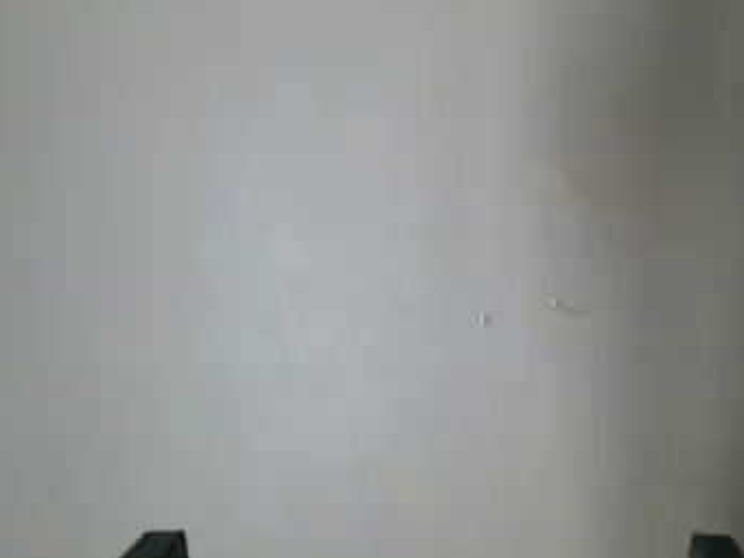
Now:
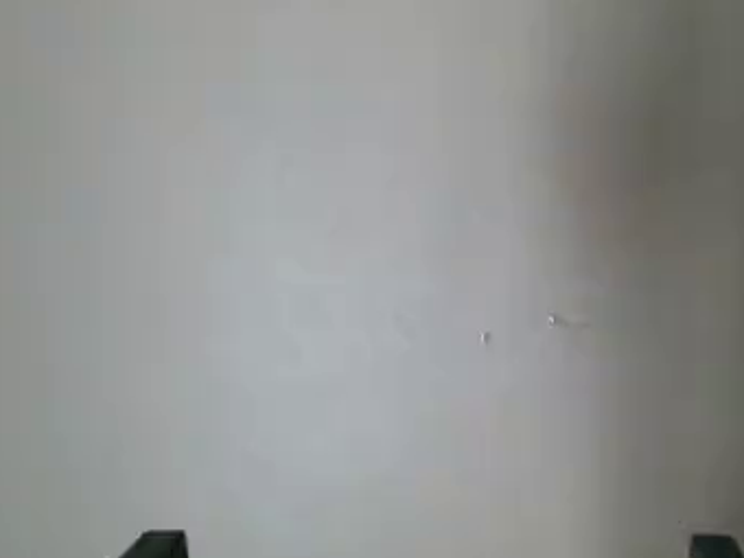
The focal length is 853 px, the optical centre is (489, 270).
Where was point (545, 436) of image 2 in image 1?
[542, 426]
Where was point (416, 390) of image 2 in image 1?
[410, 381]
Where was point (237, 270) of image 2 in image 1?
[222, 258]
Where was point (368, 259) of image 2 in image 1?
[359, 246]
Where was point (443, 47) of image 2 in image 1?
[435, 25]
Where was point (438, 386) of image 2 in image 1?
[432, 376]
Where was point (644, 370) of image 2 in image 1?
[643, 359]
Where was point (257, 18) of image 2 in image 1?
out of view
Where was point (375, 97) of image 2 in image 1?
[364, 78]
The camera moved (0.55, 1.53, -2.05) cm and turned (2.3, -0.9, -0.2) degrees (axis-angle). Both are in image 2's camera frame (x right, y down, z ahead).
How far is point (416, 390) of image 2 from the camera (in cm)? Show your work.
In image 1: (410, 381)
Lens distortion: small
Without the rotation = (410, 381) rotated by (-2.3, 0.9, 0.2) degrees = (423, 416)
Parallax in y = 416 - 390 = 26 px
Pixels from centre = 416 - 270 = 146 px
Depth = (focal length * move down - pixels from centre * move ahead) / parallax = (853 * 1.53 - 146 * (-2.05)) / 26 = (1305.09 - (-299.3)) / 26 = 1604.39 / 26 = 61.7 cm
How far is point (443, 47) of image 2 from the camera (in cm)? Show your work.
In image 1: (435, 25)
Lens distortion: small
Without the rotation = (435, 25) rotated by (-2.3, 0.9, 0.2) degrees = (450, 62)
Parallax in y = 62 - 47 = 15 px
Pixels from centre = 62 - 270 = -208 px
Depth = (focal length * move down - pixels from centre * move ahead) / parallax = (853 * 1.53 - (-208) * (-2.05)) / 15 = (1305.09 - 426.4) / 15 = 878.69 / 15 = 58.6 cm
